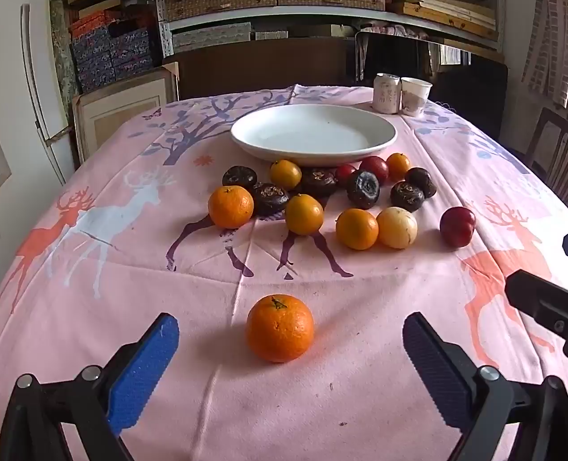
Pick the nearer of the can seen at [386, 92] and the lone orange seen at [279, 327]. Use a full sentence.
Out of the can seen at [386, 92] and the lone orange seen at [279, 327], closest to the camera is the lone orange.
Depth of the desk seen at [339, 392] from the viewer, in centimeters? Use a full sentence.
From the viewpoint of this photo, the desk seen at [339, 392] is 15 cm away.
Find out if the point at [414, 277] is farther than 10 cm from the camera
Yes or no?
Yes
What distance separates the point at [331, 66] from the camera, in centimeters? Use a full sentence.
The depth of the point at [331, 66] is 115 cm.
